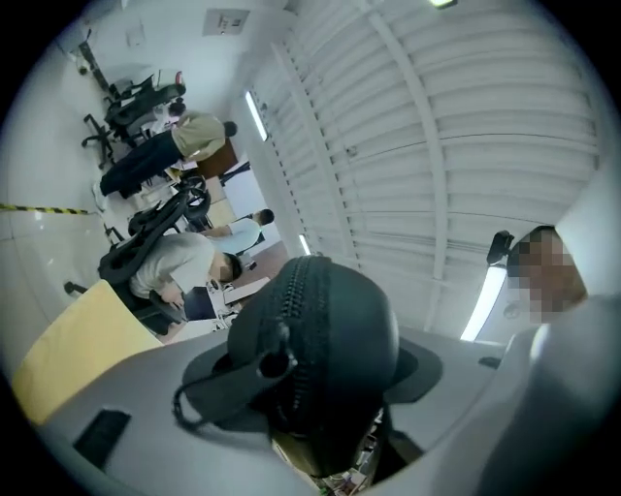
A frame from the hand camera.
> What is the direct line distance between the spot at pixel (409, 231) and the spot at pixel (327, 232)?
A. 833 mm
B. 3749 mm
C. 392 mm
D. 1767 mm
D
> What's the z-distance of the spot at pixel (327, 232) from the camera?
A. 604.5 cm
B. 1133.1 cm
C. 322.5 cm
C
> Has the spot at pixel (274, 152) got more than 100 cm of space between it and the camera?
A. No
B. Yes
B
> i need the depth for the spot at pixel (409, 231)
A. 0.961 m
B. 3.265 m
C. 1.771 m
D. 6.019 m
C
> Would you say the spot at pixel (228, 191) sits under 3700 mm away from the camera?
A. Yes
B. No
B
